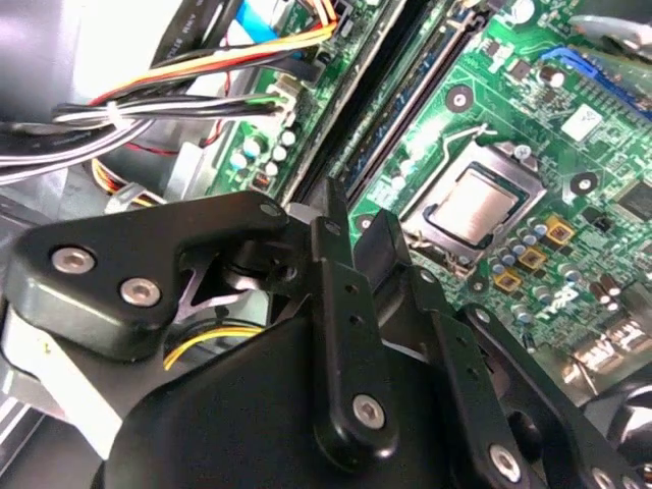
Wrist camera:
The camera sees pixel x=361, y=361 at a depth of 7.3 cm.
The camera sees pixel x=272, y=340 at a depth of 7.7 cm.
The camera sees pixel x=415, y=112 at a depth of 17.9 cm.
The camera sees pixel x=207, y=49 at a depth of 12.8 cm.
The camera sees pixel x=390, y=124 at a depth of 17.7 cm.
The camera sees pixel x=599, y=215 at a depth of 19.5 cm.
